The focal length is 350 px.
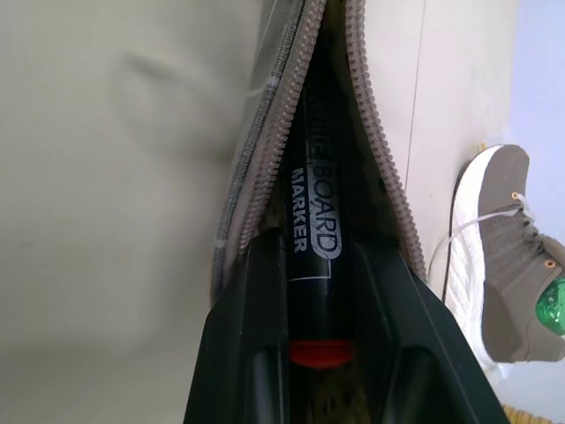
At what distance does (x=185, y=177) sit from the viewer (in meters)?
0.157

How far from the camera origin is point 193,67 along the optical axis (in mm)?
159

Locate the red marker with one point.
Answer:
(313, 239)

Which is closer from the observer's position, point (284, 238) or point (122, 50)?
point (284, 238)

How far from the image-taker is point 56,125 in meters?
0.120

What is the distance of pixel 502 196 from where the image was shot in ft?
1.292

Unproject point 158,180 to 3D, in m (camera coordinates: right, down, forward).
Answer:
(-0.051, -0.014, 0.148)

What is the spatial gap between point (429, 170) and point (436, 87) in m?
0.091

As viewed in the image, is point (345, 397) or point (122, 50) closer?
point (345, 397)

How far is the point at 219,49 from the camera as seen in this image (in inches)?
6.63

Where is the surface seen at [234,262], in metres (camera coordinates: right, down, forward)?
(-0.010, 0.011, 0.080)

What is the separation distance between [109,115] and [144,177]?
0.027 meters

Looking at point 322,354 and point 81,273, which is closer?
point 322,354

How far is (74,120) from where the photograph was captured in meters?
0.124

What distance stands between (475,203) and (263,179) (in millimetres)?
388

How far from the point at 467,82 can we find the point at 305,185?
17.86 inches

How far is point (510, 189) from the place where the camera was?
400 mm

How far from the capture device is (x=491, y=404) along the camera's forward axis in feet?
0.170
